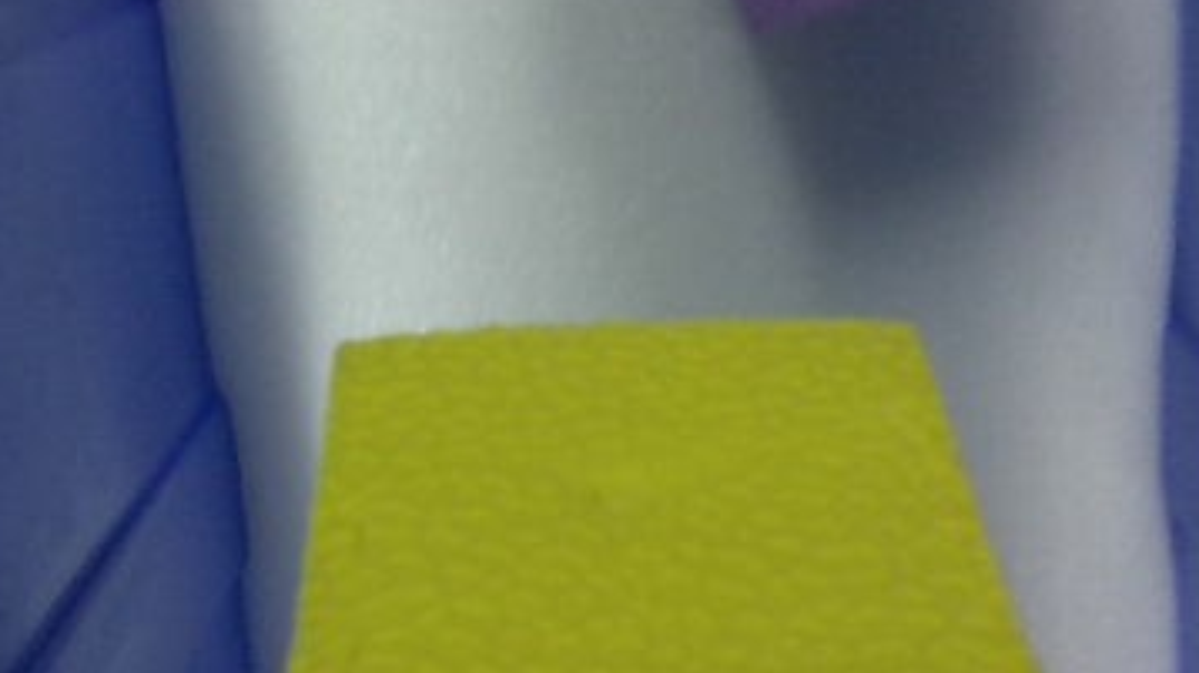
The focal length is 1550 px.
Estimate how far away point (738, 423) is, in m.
0.145
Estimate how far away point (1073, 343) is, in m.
0.273
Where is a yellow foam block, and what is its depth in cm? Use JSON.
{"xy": [664, 667], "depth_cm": 11.8}
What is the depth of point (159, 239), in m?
0.267
